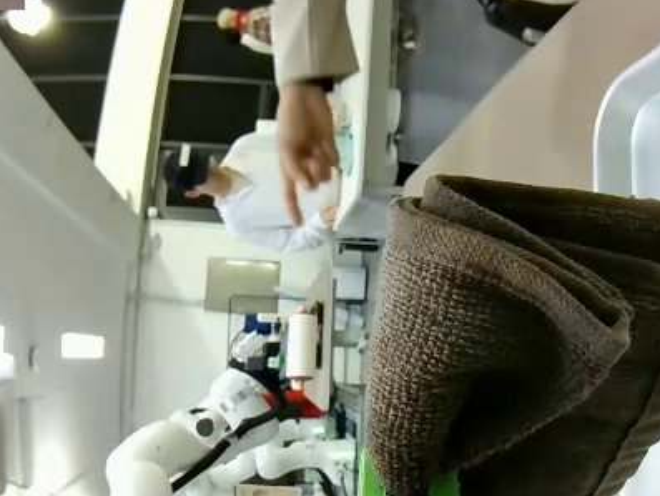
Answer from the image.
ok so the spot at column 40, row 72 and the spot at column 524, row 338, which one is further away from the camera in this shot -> spot at column 40, row 72
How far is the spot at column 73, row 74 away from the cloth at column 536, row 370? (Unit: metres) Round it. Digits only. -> 6.2
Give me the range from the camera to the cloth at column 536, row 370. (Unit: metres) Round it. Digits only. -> 0.1
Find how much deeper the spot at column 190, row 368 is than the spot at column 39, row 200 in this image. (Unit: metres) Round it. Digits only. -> 2.0
